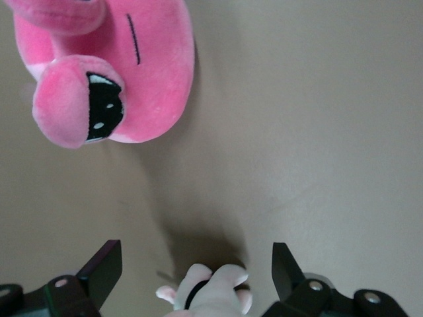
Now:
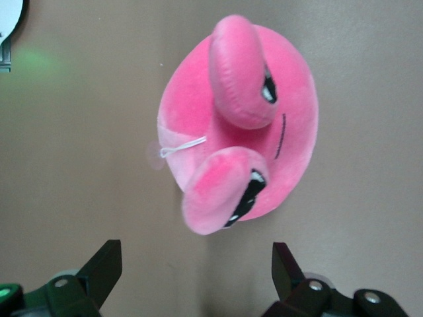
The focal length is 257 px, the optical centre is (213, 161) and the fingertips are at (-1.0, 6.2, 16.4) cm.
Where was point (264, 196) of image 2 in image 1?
[152, 105]
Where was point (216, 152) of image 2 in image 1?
[48, 65]
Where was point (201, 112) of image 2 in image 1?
[41, 35]
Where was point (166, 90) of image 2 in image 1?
[14, 24]
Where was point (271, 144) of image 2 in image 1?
[125, 49]
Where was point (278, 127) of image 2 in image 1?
[125, 29]
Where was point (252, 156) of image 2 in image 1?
[85, 60]
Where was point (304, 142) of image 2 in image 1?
[169, 40]
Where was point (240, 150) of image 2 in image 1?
[72, 57]
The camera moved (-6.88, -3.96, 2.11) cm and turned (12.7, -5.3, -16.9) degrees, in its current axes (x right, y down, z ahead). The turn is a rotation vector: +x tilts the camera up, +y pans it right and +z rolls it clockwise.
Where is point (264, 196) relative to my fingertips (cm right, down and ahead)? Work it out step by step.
Match in image 1: (152, 105)
Lens distortion: small
Without the rotation = (152, 105) rotated by (-12.7, 5.3, 16.9) degrees = (188, 151)
Disparity in x = 188 - 264 = -76 px
Pixels from centre = 188 - 213 = -25 px
Depth = (focal length * move right - pixels from centre * move ahead) / disparity = (257 * (-6.88) - (-25) * 2.11) / (-76) = (-1768.16 - (-52.75)) / (-76) = -1715.41 / (-76) = 22.6 cm
Right of the camera = (x - centre x) * depth / focal length = (264 - 213) * 22.6 / 257 = 4.5 cm
Down from the camera = (y - centre y) * depth / focal length = (196 - 161) * 22.6 / 257 = 3.1 cm
From the fingertips = (right, down, depth) - fingertips = (4.5, 3.1, 22.6) - (-1.0, 6.2, 16.4) = (5.5, -3.1, 6.2) cm
Between the fingers? no
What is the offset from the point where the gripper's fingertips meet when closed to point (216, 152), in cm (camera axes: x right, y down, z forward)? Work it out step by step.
Match in image 1: (48, 65)
Lens distortion: small
Without the rotation = (48, 65) rotated by (-12.7, 5.3, 16.9) degrees = (112, 93)
Disparity in x = 112 - 216 = -104 px
Pixels from centre = 112 - 213 = -101 px
Depth = (focal length * move right - pixels from centre * move ahead) / disparity = (257 * (-6.88) - (-101) * 2.11) / (-104) = (-1768.16 - (-213.11)) / (-104) = -1555.05 / (-104) = 15.0 cm
Right of the camera = (x - centre x) * depth / focal length = (216 - 213) * 15.0 / 257 = 0.2 cm
Down from the camera = (y - centre y) * depth / focal length = (152 - 161) * 15.0 / 257 = -0.5 cm
From the fingertips = (right, down, depth) - fingertips = (0.2, -0.5, 15.0) - (-1.0, 6.2, 16.4) = (1.2, -6.7, -1.4) cm
Between the fingers? no
